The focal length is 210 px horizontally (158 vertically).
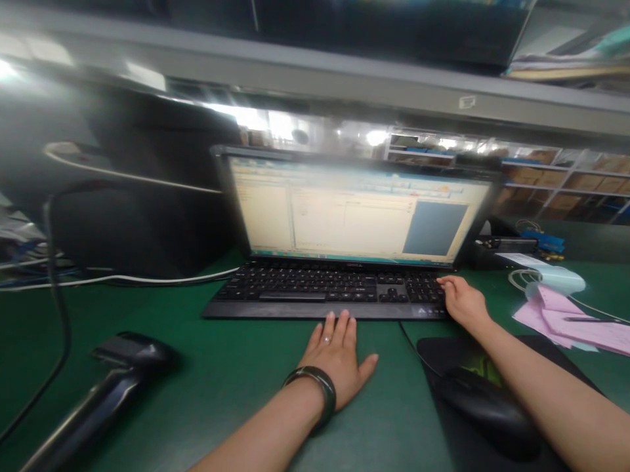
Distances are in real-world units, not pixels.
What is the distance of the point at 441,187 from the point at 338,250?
245mm

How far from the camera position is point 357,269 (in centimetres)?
45.6

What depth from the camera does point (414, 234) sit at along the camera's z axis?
1.411 ft

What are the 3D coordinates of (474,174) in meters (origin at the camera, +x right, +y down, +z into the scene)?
(0.247, -0.131, 0.274)

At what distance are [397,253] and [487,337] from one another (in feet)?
0.752

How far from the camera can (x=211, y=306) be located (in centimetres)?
42.2

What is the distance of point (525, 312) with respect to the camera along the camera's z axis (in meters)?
0.331

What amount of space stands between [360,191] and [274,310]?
1.008 feet

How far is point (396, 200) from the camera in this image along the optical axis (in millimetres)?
330

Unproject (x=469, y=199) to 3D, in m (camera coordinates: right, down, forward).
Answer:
(0.255, -0.084, 0.294)

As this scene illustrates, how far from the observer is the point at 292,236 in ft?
1.387

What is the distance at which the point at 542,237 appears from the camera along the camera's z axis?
1.620ft

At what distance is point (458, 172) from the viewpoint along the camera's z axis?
0.280 meters

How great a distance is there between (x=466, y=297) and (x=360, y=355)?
208 mm

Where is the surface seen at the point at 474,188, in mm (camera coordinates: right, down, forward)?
(256, -105, 283)

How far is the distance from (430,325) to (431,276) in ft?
0.455

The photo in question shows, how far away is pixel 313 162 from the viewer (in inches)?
13.00

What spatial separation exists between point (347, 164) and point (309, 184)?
74 mm
